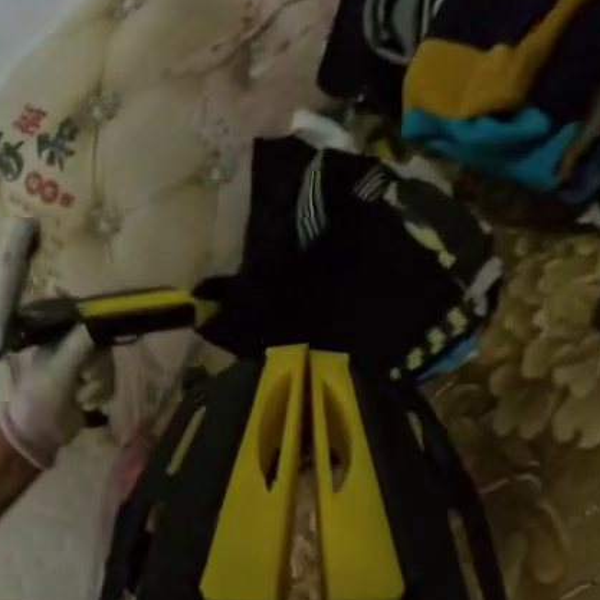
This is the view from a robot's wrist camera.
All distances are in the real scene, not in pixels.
Between the spot at pixel (379, 589) and the spot at pixel (212, 241), the distance is 928 millimetres.
The camera sees the spot at pixel (212, 241) at a depth of 936 millimetres.
Comparing how far the spot at pixel (163, 369) and the spot at pixel (587, 199) are from the camera, the farther is the spot at pixel (163, 369).
